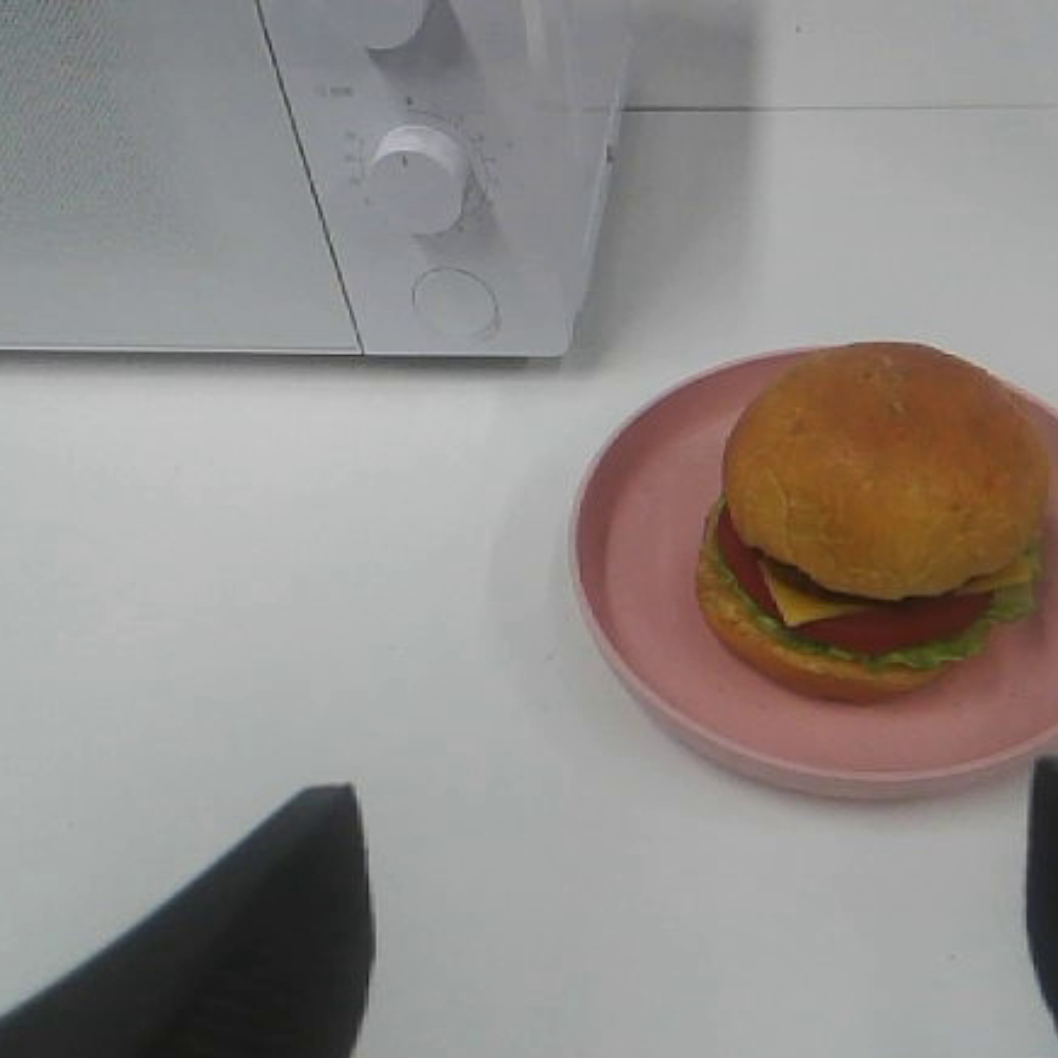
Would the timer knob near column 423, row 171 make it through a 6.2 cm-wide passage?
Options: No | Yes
Yes
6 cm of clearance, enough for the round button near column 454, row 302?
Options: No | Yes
Yes
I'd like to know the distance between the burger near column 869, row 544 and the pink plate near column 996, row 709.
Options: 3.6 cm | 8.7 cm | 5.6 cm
8.7 cm
